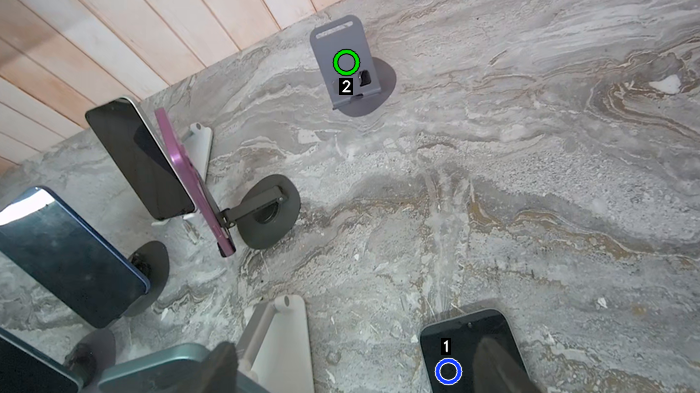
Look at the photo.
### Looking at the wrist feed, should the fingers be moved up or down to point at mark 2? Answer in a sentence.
Seen from the hand camera, aiming at mark 2 calls for a shift up.

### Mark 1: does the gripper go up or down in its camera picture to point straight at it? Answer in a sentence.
Judging by the wrist camera, the tool tip reaches alignment with mark 1 by moving down.

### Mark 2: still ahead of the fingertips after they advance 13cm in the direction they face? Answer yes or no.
Yes.

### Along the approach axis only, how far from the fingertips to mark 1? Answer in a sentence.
Depth-wise, along the approach, mark 1 lies in front of the fingers by 9.6cm.

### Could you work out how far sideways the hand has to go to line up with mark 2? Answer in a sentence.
To be in line with mark 2, the fingertips should slide 0.4cm to the left.

